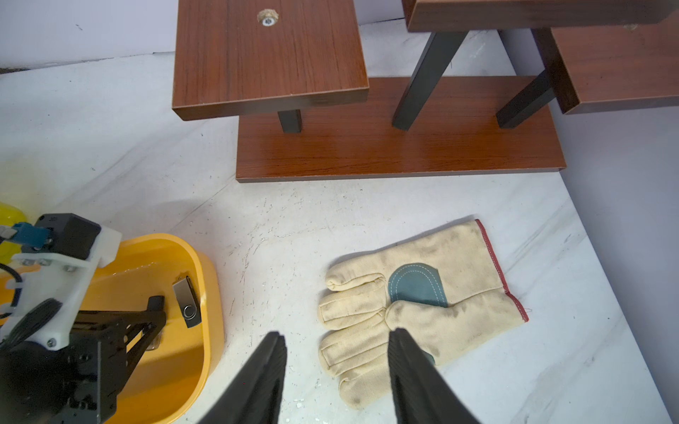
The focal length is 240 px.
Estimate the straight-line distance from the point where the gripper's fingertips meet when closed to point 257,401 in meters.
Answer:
0.034

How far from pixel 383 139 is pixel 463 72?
0.617 ft

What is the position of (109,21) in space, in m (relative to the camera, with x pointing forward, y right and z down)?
(0.329, -0.314, -0.242)

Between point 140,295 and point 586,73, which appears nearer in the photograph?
point 586,73

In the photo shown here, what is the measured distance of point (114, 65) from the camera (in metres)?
0.377

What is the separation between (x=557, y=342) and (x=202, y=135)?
543 mm

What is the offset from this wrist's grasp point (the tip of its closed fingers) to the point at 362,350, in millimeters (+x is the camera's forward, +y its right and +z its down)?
(182, 31, 104)

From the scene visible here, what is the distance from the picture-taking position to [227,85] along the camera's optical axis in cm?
18.3

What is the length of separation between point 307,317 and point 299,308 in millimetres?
14

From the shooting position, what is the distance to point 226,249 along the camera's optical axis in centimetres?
31.2

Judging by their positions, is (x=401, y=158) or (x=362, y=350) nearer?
(x=362, y=350)

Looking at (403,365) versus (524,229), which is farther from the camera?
(524,229)

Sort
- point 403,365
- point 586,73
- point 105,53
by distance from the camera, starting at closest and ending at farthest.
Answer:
point 403,365, point 586,73, point 105,53

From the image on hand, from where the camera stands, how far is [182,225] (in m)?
0.319

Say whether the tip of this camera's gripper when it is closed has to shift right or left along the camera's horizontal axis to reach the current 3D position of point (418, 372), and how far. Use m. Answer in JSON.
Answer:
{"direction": "right", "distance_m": 0.024}

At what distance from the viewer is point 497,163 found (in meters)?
0.338

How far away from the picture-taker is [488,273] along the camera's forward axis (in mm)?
305

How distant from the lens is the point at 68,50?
1.160ft

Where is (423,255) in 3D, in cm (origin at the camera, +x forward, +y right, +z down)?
(30.7, 11.3, 5.7)

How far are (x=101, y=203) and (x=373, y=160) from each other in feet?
1.233

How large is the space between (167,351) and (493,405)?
386mm

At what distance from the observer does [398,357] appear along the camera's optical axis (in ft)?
0.278

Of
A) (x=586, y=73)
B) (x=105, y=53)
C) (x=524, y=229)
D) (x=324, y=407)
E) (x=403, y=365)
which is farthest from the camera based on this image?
(x=105, y=53)

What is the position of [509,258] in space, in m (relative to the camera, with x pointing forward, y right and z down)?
(0.321, 0.234, 0.064)

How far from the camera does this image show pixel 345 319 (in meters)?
0.284

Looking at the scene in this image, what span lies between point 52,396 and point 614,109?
19.41 inches

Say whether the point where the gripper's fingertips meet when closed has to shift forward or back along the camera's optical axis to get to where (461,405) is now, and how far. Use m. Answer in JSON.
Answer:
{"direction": "back", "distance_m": 0.035}
